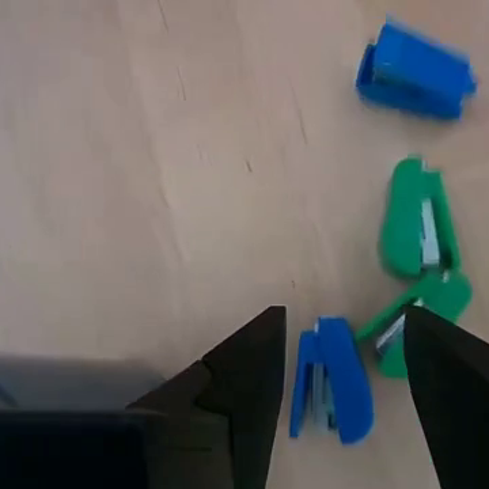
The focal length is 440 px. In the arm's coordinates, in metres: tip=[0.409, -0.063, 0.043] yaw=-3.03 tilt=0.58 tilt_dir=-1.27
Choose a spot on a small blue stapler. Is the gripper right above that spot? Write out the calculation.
Small blue stapler: at (332, 381)
Spot straight below the gripper: (346, 330)
Offset right in the picture ≈ -0.006 m
Offset up in the picture ≈ -0.015 m
Picture right, in the arm's axes = (cos(yaw), sin(yaw)) = (cos(-3.03), sin(-3.03)) = (-0.994, -0.111)
Picture up, in the arm's axes = (-sin(yaw), cos(yaw)) = (0.111, -0.994)
Move = offset right * picture right + offset up * picture up = -0.006 * (-0.994, -0.111) + (-0.015) * (0.111, -0.994) = (0.004, 0.016) m
Goal = tip + move = (0.409, -0.063) + (0.004, 0.016) = (0.413, -0.047) m
Length of the move = sqrt(0.004^2 + 0.016^2) = 0.016 m
Lined up (within 0.02 m)? 0.016 < 0.02, so yes
